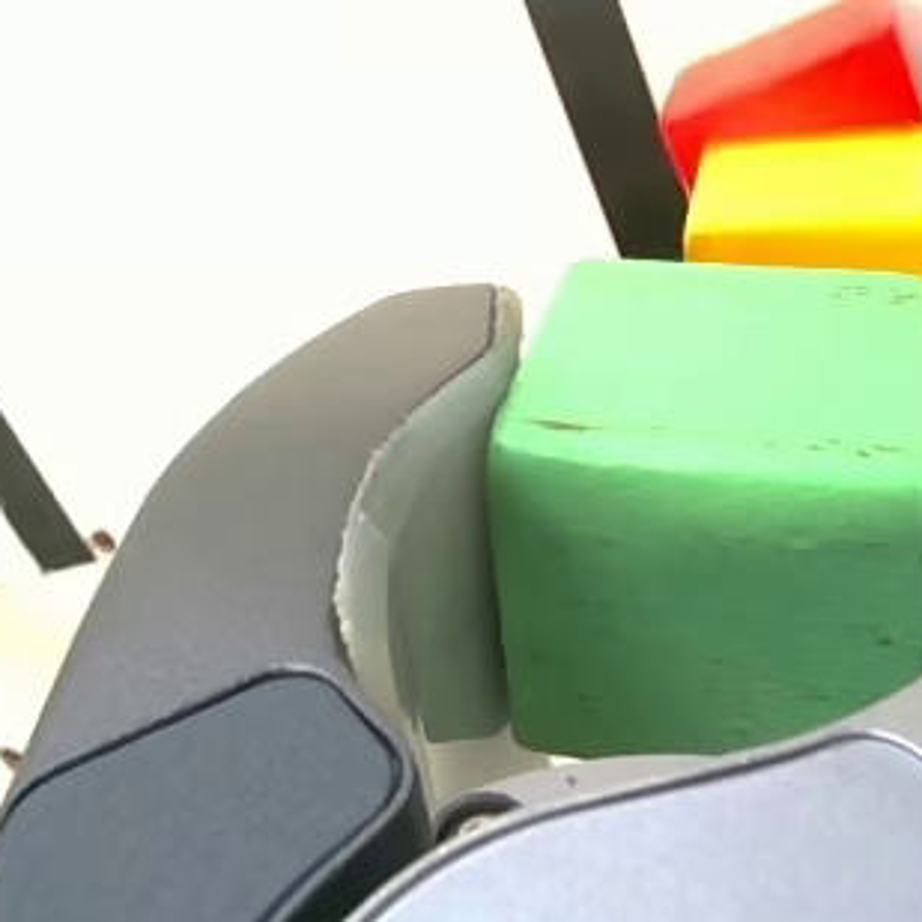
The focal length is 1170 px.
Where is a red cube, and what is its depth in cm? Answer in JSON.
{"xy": [825, 70], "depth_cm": 18.5}
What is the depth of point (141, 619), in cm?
7.9
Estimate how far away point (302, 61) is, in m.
0.244
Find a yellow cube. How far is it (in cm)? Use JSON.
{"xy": [860, 198], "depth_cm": 16.3}
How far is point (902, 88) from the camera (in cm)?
18.4
